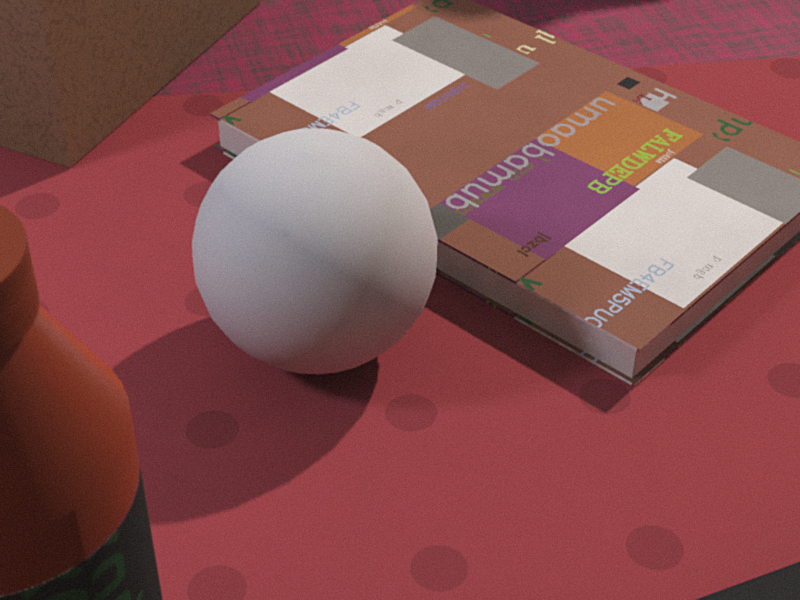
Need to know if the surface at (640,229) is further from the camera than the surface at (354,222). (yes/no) Yes.
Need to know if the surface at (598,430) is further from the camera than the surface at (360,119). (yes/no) No.
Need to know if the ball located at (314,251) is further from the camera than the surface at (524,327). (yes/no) No.
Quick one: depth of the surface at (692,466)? 373 mm.
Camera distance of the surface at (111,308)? 421 mm.
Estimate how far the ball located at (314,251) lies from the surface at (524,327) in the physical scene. 86 mm.
